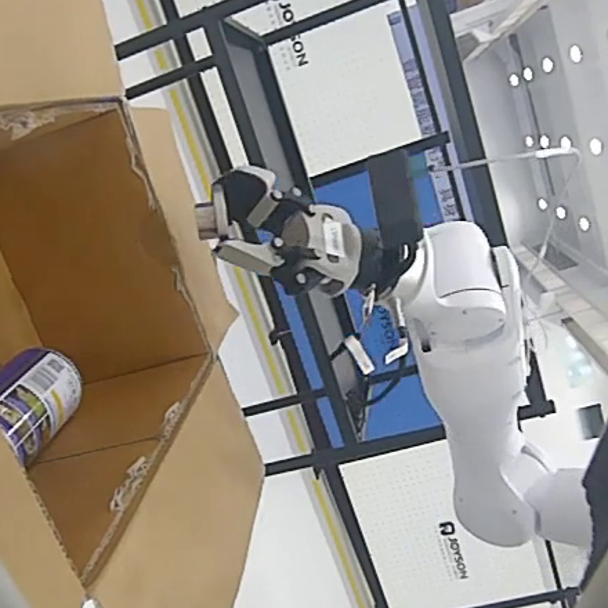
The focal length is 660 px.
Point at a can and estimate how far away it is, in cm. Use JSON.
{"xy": [35, 391], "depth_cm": 47.9}
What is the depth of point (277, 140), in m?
1.231
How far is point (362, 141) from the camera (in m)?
3.158
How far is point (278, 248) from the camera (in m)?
0.547
